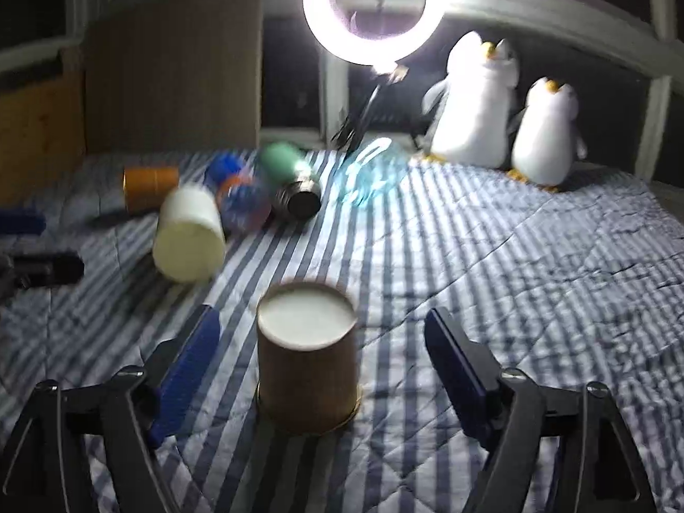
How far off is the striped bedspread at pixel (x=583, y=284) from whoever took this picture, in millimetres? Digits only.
278
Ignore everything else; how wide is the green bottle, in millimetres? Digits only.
63
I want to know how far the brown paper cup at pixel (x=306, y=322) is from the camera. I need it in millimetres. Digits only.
165
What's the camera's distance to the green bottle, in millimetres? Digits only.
402
